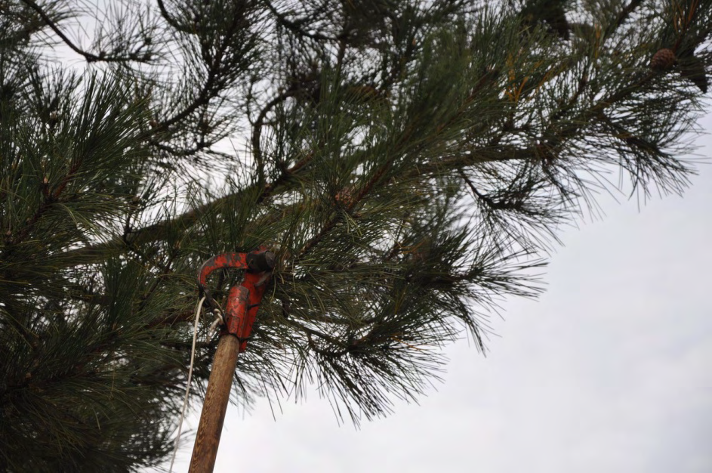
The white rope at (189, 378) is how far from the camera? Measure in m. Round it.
It's about 1.62 metres away.

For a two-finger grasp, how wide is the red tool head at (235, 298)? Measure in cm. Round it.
Maybe 10 centimetres.

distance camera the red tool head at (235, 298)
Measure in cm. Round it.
Estimated at 172 centimetres.

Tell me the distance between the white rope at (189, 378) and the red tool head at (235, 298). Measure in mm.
They're about 158 millimetres apart.

